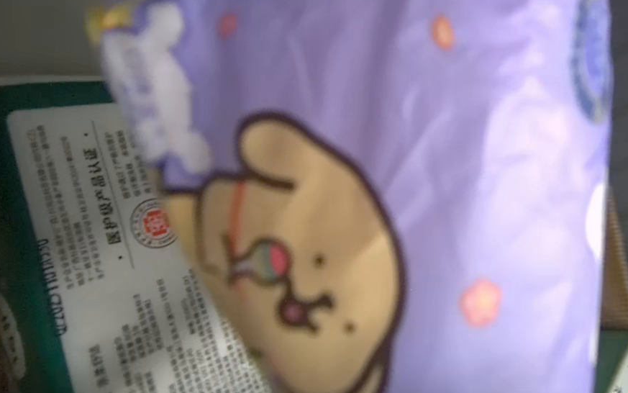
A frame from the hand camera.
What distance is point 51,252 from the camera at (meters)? approximately 0.180m
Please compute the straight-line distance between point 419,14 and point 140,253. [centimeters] approximately 16.1cm
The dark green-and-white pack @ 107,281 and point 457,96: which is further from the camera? the dark green-and-white pack @ 107,281
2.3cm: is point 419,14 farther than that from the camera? yes
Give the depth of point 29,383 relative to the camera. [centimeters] approximately 18.3cm
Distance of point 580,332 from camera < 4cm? no
